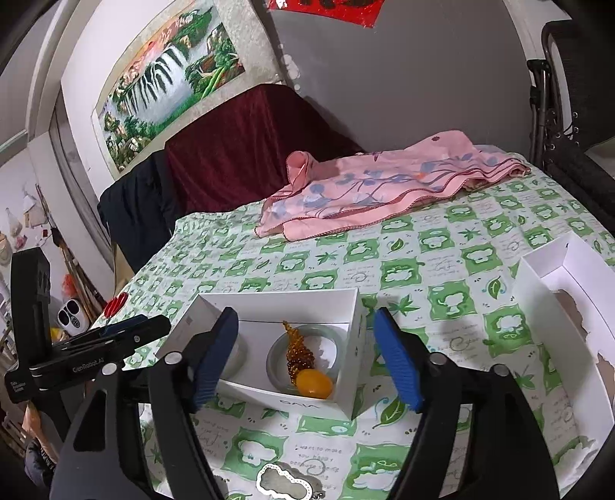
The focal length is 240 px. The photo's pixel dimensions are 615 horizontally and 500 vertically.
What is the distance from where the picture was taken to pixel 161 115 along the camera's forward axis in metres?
0.713

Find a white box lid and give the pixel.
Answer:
(569,308)

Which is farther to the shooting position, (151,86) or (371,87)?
(151,86)

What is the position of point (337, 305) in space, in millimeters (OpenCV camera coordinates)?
(27, 45, 194)

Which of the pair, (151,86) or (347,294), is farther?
(151,86)

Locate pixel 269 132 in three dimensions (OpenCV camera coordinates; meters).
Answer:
(-0.082, -0.274, 0.487)

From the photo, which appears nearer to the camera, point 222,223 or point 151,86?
point 222,223

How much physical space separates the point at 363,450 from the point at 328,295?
125 mm

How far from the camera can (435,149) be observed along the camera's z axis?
1.593ft

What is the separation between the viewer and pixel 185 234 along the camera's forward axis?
64.2 cm

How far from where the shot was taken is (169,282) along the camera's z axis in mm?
411

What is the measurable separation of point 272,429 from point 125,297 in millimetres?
485

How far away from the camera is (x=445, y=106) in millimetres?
484

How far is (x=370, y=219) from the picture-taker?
0.333 m

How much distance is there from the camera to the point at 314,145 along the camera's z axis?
58.7cm

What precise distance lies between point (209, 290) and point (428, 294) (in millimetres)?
294

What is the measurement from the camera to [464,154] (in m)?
0.425

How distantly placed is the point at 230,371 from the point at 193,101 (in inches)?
33.70
